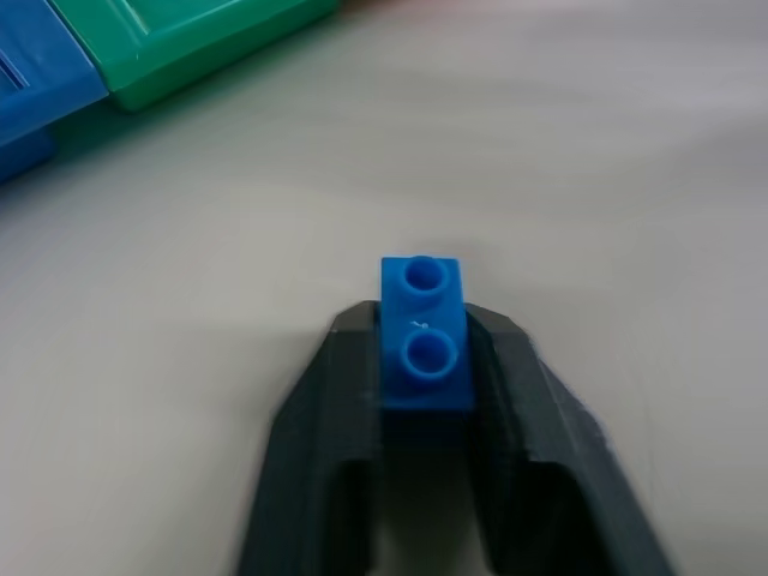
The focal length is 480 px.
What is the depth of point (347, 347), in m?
0.075
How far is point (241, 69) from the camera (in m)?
0.174
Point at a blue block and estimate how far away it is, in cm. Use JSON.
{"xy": [423, 315], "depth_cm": 8.4}
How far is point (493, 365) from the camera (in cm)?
7.1
